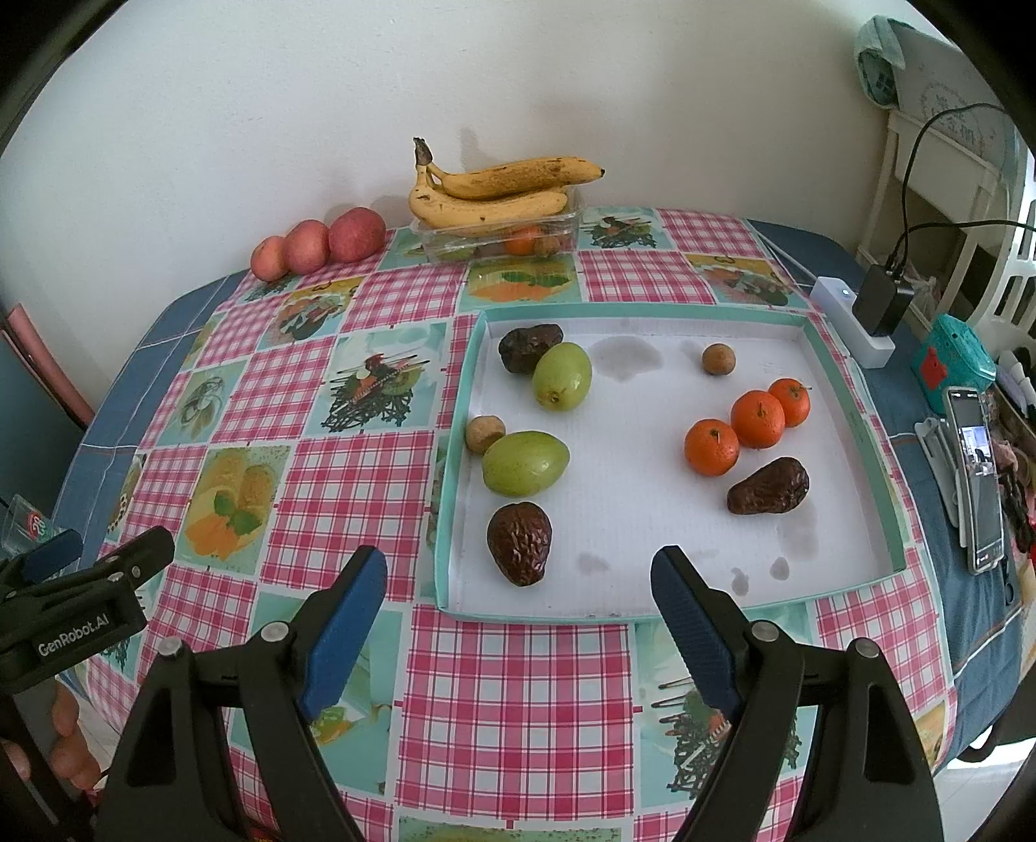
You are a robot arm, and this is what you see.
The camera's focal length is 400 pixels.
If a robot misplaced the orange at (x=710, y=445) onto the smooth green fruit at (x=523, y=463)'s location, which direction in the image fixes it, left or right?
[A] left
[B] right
B
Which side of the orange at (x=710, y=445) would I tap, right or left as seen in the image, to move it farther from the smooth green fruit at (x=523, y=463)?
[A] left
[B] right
A
